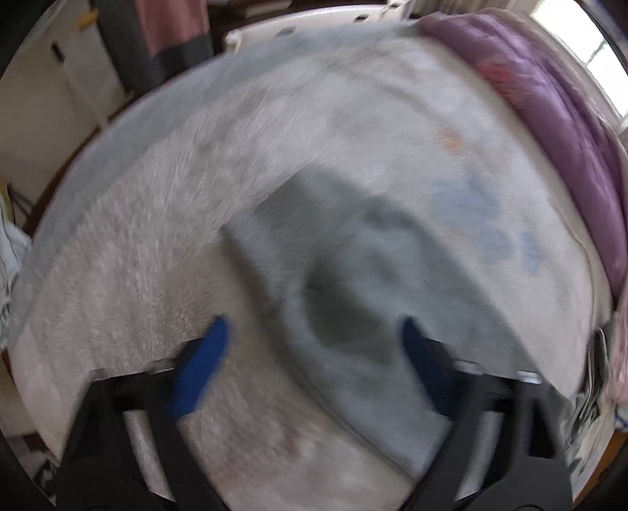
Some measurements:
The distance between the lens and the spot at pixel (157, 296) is 0.13 m.
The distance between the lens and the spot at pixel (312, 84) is 0.19 m.
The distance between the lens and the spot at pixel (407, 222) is 0.17 m.
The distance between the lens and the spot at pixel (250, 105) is 0.17 m.
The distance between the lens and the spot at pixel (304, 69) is 0.20 m.
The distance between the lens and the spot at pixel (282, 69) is 0.19 m.
